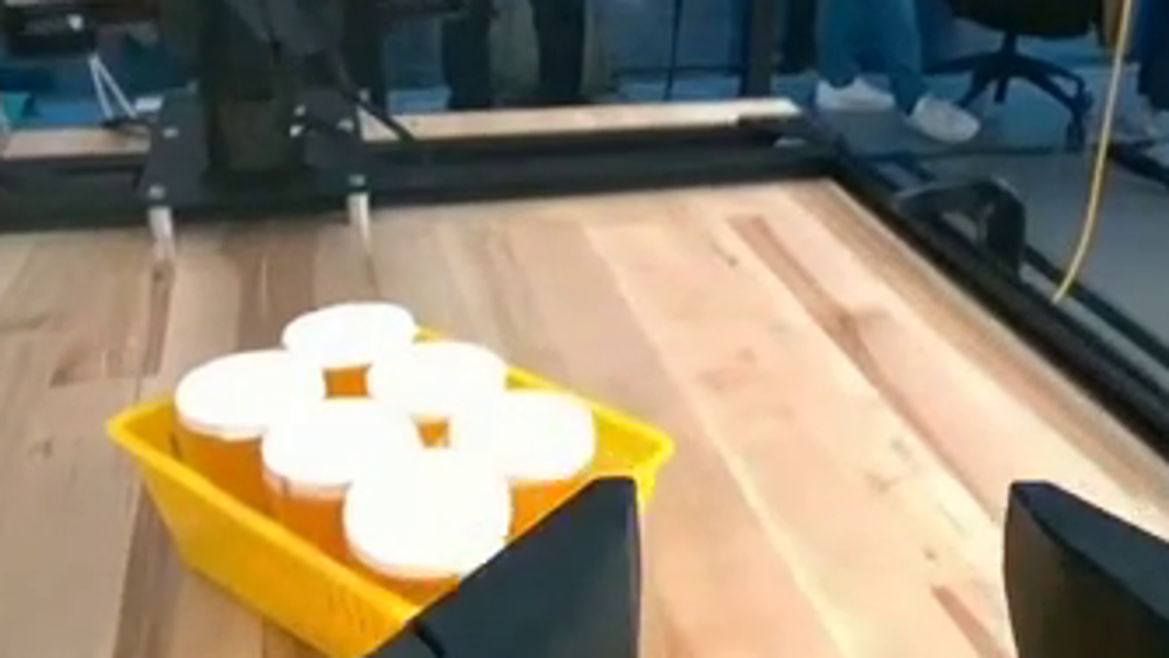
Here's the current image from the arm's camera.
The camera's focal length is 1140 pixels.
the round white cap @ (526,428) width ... 4 centimetres
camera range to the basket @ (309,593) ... 33 centimetres
